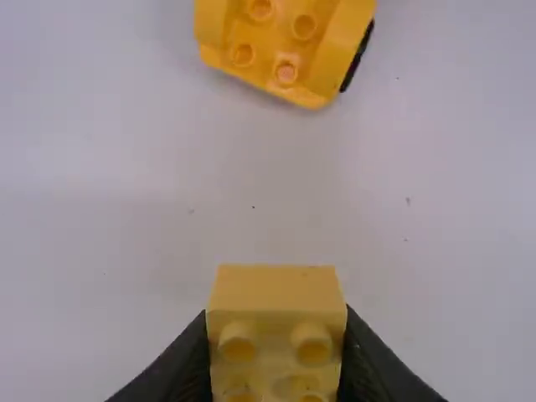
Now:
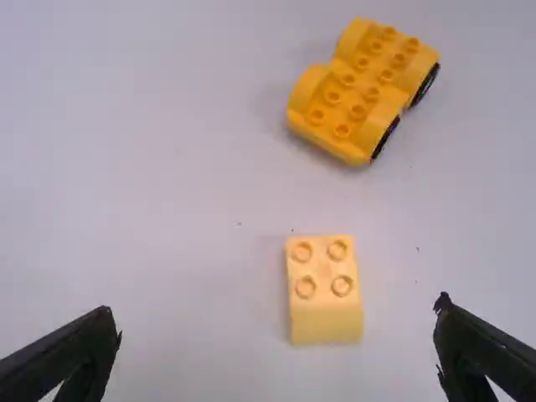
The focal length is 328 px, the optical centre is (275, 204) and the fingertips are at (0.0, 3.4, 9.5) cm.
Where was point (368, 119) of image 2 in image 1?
[326, 39]
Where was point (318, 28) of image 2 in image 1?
out of view
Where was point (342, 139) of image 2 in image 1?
[290, 85]
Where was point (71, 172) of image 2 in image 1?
out of view
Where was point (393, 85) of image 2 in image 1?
out of view
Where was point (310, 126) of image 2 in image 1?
[237, 71]
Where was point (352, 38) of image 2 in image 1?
out of view
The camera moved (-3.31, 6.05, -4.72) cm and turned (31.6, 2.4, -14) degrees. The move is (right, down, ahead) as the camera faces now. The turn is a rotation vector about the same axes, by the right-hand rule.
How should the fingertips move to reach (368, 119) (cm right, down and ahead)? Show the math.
Match in image 1: (326, 39)
Lens distortion: small
Without the rotation = (326, 39) rotated by (-31.6, -2.4, 14) degrees = (321, 244)
Parallax in y = 244 - 119 = 125 px
Pixels from centre = 244 - 204 = 40 px
Depth = (focal length * move down - pixels from centre * move ahead) / parallax = (328 * 6.05 - 40 * (-4.72)) / 125 = (1984.4 - (-188.8)) / 125 = 2173.2 / 125 = 17.4 cm
Right of the camera = (x - centre x) * depth / focal length = (368 - 275) * 17.4 / 328 = 4.9 cm
Down from the camera = (y - centre y) * depth / focal length = (119 - 204) * 17.4 / 328 = -4.5 cm
From the fingertips = (right, down, depth) - fingertips = (4.9, -4.5, 17.4) - (0.0, 3.4, 9.5) = (4.9, -7.9, 7.9) cm
Would closing now pinch that exact spot? no
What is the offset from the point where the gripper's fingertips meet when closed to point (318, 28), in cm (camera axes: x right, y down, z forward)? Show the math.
Match in image 1: out of view, so can't triangulate
Depth by eye: about 23.6 cm
Right of the camera: about 3.2 cm
Down from the camera: about -12.8 cm
From the fingertips = (right, down, depth) - fingertips = (3.2, -12.8, 23.6) - (0.0, 3.4, 9.5) = (3.2, -16.2, 14.1) cm
Would closing now pinch that exact spot? no
